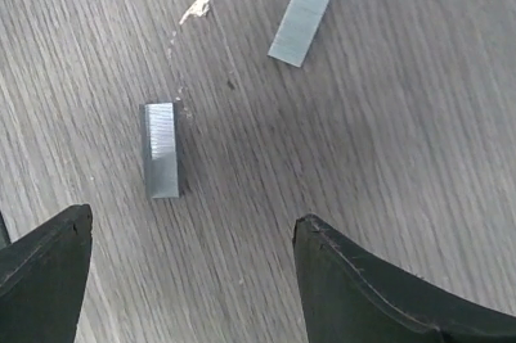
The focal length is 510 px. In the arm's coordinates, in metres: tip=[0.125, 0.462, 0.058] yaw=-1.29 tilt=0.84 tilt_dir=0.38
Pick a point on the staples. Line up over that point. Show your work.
Staples: pixel (160, 149)
Where the gripper would land: (204, 202)
Error right in the image ≈ -0.017 m
Error up in the image ≈ 0.020 m
Image right, in the arm's axes = (cos(yaw), sin(yaw)) = (cos(-1.29), sin(-1.29)) = (0.277, -0.961)
Image up, in the arm's axes = (-sin(yaw), cos(yaw)) = (0.961, 0.277)
Move = error right · image right + error up · image up = -0.017 · (0.277, -0.961) + 0.020 · (0.961, 0.277) = (0.015, 0.022) m
Goal = tip + move = (0.125, 0.462) + (0.015, 0.022) = (0.140, 0.484) m
Length of the move = √(0.015² + 0.022²) = 0.027 m
Already lined up (within 0.02 m)? 0.027 ≥ 0.02, so no
